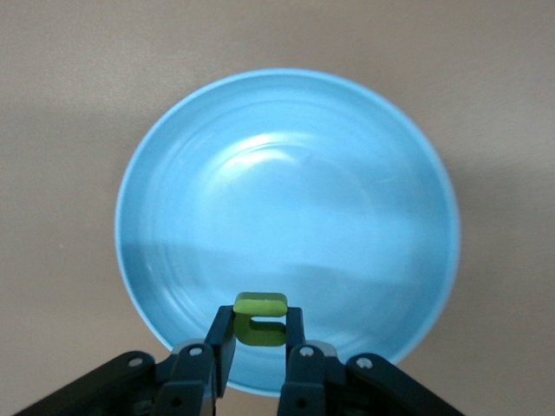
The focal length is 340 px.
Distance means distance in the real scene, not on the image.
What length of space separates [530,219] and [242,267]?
0.184 m

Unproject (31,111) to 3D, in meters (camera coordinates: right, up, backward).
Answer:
(-0.160, 0.065, -0.215)

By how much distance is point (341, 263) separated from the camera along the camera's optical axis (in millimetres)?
215

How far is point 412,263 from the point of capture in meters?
0.207

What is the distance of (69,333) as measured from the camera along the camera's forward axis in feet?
0.814

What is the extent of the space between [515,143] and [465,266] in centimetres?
8.1

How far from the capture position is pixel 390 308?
0.214 metres

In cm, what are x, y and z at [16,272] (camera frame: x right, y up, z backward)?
(-19.1, -4.4, -24.0)

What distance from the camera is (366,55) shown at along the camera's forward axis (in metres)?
0.194

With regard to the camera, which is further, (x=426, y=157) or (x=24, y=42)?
(x=24, y=42)

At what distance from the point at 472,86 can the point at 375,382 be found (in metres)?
0.176

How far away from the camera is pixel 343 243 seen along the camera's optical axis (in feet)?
0.698

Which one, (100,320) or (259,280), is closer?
(259,280)

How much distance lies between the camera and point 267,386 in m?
0.215

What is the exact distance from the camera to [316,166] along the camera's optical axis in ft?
0.671

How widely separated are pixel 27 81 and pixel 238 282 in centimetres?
18.5
